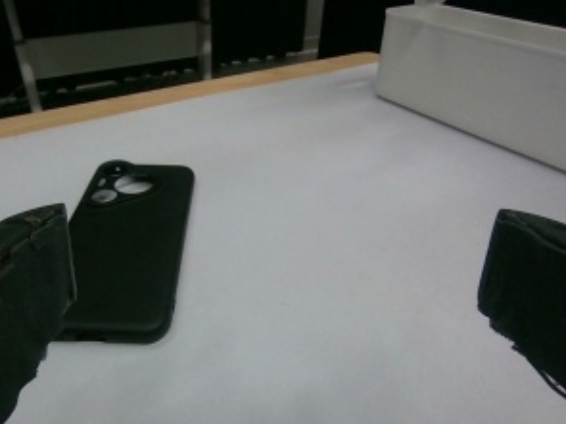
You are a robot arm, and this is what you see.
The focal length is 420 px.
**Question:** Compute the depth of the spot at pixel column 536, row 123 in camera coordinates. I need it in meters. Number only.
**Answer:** 0.390

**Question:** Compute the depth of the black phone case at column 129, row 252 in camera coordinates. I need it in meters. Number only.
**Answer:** 0.241

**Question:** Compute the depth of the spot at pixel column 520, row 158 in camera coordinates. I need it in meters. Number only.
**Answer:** 0.413

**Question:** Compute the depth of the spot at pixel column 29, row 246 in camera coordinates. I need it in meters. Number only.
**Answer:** 0.070

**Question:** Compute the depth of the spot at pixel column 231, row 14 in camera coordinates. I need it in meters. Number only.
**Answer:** 2.343

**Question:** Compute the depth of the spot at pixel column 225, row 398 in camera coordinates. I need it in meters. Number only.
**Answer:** 0.187

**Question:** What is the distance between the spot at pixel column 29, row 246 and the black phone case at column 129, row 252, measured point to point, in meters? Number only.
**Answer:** 0.179

